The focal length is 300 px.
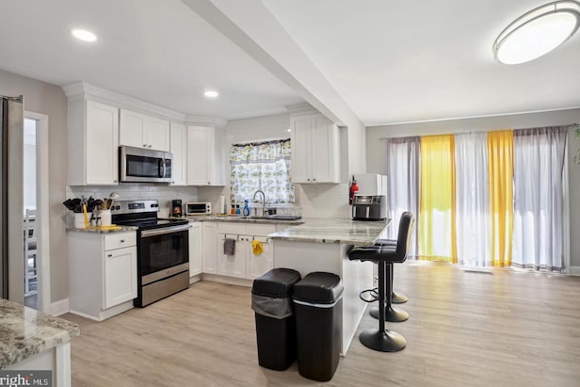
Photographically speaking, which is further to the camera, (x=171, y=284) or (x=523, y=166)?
(x=523, y=166)

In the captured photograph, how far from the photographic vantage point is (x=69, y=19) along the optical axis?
6.56ft

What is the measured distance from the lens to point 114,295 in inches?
123

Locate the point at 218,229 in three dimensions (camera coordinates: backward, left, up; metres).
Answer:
(-4.23, 1.00, -0.50)

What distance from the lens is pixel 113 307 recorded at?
3162mm

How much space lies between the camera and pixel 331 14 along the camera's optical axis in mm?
1974

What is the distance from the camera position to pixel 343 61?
2680mm

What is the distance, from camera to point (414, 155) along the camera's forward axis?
16.4 ft

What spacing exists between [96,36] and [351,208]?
3.37m

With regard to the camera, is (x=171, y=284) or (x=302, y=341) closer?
(x=302, y=341)

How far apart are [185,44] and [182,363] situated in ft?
8.09

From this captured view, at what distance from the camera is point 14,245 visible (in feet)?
4.97

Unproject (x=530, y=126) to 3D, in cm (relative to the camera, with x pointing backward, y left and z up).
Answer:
(-451, -360, 100)

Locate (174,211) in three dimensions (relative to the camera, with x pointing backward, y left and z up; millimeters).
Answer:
(-4492, 1732, -269)

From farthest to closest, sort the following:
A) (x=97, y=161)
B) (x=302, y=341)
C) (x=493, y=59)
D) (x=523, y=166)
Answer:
(x=523, y=166)
(x=97, y=161)
(x=493, y=59)
(x=302, y=341)

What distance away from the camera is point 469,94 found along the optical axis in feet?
12.0

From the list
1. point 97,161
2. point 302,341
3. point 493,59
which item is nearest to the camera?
point 302,341

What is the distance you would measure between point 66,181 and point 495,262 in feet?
19.5

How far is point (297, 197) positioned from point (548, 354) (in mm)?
3139

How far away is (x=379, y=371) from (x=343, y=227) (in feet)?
4.33

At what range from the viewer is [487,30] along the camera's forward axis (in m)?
2.20

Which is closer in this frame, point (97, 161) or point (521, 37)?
point (521, 37)

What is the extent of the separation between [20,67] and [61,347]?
3.14 meters
